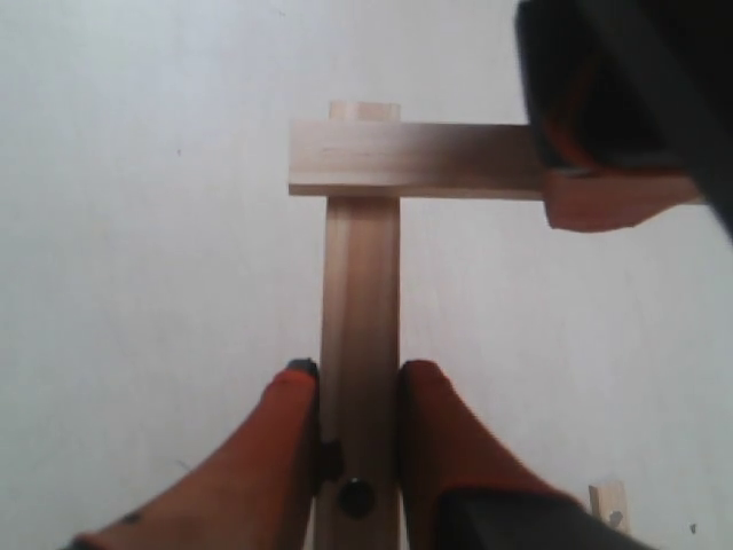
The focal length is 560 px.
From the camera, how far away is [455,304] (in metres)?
0.28

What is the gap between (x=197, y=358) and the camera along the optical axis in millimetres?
234

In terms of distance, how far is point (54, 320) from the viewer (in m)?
0.21

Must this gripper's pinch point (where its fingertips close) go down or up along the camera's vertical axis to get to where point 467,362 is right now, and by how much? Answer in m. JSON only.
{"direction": "down", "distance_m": 0.024}

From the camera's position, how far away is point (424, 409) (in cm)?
9.3

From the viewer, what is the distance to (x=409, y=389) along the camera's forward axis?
0.10 meters

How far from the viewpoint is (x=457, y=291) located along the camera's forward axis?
0.942ft

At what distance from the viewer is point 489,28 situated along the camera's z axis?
320 millimetres

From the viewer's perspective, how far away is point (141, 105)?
0.784 ft

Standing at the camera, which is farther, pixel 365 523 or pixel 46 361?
pixel 46 361

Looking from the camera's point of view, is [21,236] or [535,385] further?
[535,385]

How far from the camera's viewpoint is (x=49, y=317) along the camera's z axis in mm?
215

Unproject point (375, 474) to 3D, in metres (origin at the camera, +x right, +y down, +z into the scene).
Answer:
(0.002, 0.034, 0.088)

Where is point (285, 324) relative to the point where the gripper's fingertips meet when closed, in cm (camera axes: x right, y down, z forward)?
(-3.5, 0.0, 13.0)

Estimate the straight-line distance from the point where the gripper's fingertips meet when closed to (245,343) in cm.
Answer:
13.2

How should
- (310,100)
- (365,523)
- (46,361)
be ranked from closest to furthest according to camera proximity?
(365,523) < (46,361) < (310,100)

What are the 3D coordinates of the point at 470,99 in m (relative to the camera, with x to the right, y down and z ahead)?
(0.057, -0.083, 0.307)

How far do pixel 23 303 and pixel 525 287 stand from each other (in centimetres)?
23.2

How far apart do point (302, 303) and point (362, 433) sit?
0.513ft

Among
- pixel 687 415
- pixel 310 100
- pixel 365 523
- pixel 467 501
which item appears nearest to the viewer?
pixel 467 501

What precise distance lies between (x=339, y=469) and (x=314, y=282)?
183 millimetres

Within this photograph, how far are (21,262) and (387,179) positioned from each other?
17.4 cm

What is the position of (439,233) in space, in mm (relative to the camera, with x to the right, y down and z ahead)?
(38, -10, 288)

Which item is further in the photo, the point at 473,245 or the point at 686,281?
the point at 686,281

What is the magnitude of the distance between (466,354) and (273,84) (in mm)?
161

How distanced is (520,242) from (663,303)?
108 mm

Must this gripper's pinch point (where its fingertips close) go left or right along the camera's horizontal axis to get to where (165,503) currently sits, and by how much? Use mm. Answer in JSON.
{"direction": "left", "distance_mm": 22}
